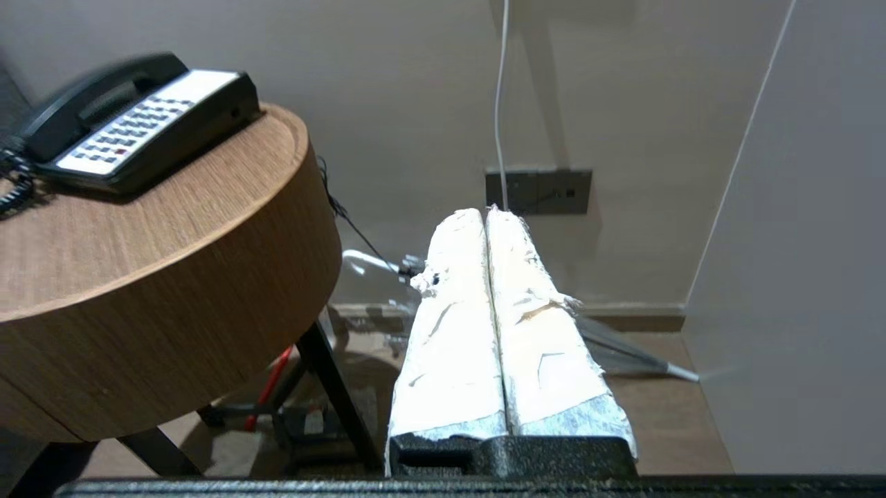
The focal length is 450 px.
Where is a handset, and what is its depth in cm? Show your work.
Position in the image: (57, 123)
Edge pixels: (22, 146), (167, 52)
Span in pixels = sqrt((167 - 22)**2 + (146 - 52)**2) = 173 px
Physical span ~ 18.3 cm
Depth = focal length * physical span / span in pixels = 450 * 18.3 / 173 = 47.6 cm
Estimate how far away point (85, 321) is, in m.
0.312
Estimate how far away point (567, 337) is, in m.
0.084
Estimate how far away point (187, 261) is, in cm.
33.8
